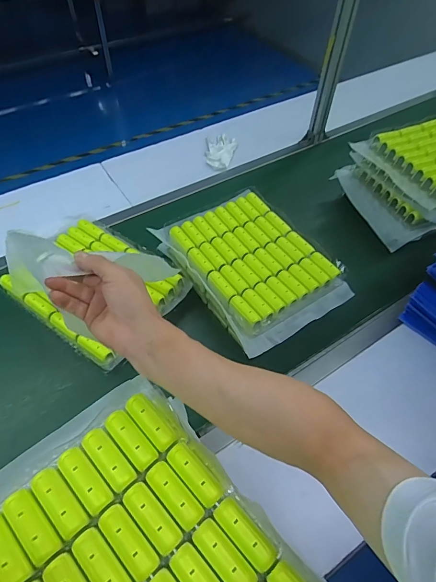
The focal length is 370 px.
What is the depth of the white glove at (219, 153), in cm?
126.1
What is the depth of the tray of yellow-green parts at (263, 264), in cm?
86.2
